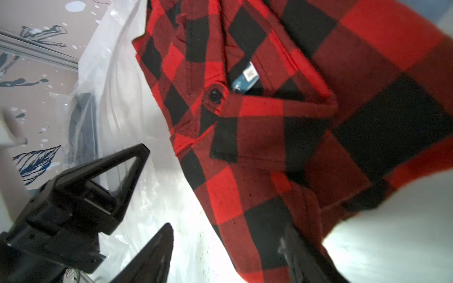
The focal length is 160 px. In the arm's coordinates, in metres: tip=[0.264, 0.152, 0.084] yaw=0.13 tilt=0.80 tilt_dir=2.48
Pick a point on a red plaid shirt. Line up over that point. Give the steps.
Red plaid shirt: at (290, 151)
Spot straight below the gripper: (253, 213)
Offset right in the image ~ 0.030 m
Offset up in the image ~ 0.044 m
Image right, in the arm's axes = (cos(yaw), sin(yaw)) = (cos(0.13), sin(0.13)) = (0.992, 0.130)
Image up, in the arm's axes = (-sin(yaw), cos(yaw)) = (-0.130, 0.992)
Move = offset right * image right + offset up * image up = 0.030 * (0.992, 0.130) + 0.044 * (-0.130, 0.992) = (0.024, 0.048) m
Target = tip + move = (0.264, 0.152) + (0.024, 0.048) = (0.288, 0.200) m
Length of the move = sqrt(0.024**2 + 0.048**2) = 0.054 m
Lined up before the move (within 0.02 m)? 0.054 >= 0.02, so no
